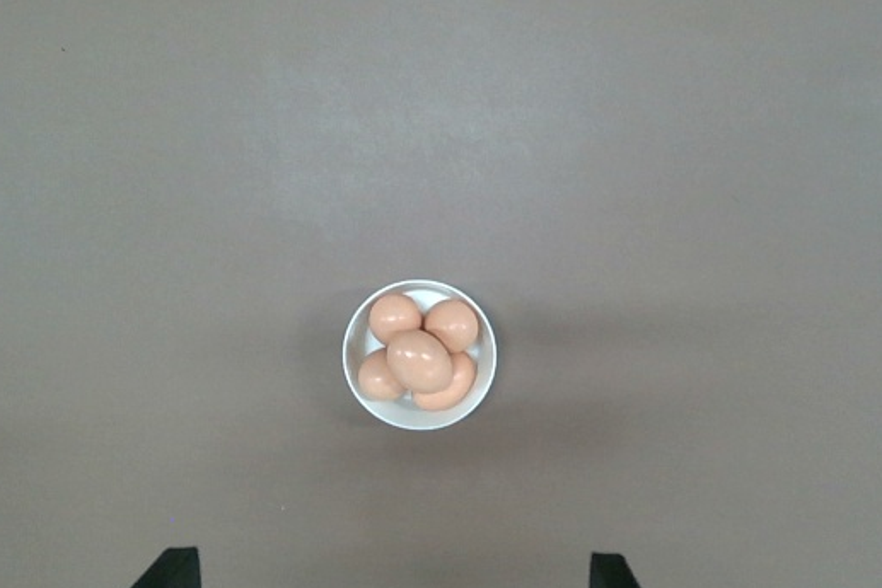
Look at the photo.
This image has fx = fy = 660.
[request] Disregarding distance from the camera, which is smaller: the bowl at [400, 413] or the egg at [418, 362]?
a. the egg b. the bowl
[reply] a
[request] How must the bowl at [400, 413] translate in the camera frame (left/right, up/down, forward/back) to arrive where the egg at [418, 362] is?
a. right 1.6 cm, down 4.3 cm, back 3.6 cm b. right 1.6 cm, up 4.3 cm, back 3.6 cm
[reply] b
